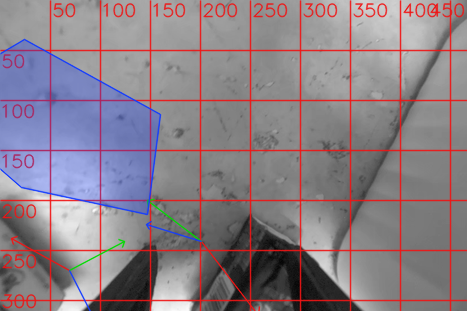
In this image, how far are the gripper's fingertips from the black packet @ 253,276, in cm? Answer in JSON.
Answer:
{"estimate_cm": 2}
